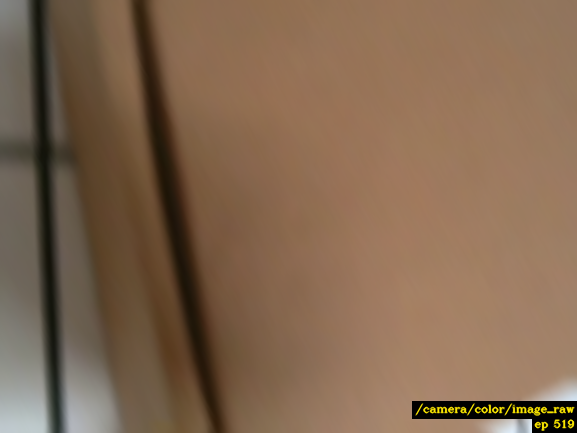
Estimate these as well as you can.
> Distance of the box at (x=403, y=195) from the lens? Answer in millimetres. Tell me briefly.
Approximately 150mm.
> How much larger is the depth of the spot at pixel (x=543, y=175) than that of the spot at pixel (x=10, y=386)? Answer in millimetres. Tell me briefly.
Roughly 49mm farther from the camera.
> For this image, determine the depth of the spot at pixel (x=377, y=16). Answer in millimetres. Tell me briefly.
About 155mm.
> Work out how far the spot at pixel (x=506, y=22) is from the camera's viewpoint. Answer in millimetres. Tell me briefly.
188mm from the camera.
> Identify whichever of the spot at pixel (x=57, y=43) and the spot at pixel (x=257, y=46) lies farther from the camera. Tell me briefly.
Looks like the spot at pixel (x=57, y=43).
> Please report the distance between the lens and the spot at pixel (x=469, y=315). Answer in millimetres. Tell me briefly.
Maybe 158mm.
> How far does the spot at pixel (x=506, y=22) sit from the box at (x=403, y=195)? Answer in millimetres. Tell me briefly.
It's about 81mm.
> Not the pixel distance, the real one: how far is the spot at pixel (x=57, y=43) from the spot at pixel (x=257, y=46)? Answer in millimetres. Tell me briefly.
It's about 61mm.
